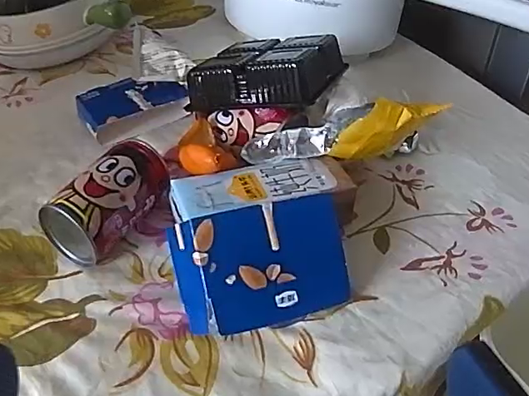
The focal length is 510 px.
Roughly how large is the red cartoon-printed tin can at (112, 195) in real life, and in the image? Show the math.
Actual size ≈ 9.5 cm
Edge pixels: (57, 247), (159, 153)
Size in the image = √((159 − 57)² + (247 − 153)²) = 139 px
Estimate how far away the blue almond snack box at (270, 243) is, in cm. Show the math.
Actual size ≈ 10.3 cm
Edge pixels: (172, 263), (340, 230)
Size in the image = √((340 − 172)² + (263 − 230)²) = 171 px
Distance = focal length × actual size / size in the image = 510 × 10.3 / 171 = 30.7 cm
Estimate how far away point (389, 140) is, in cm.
33.4
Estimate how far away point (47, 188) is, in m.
0.389
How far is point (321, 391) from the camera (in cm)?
27.5
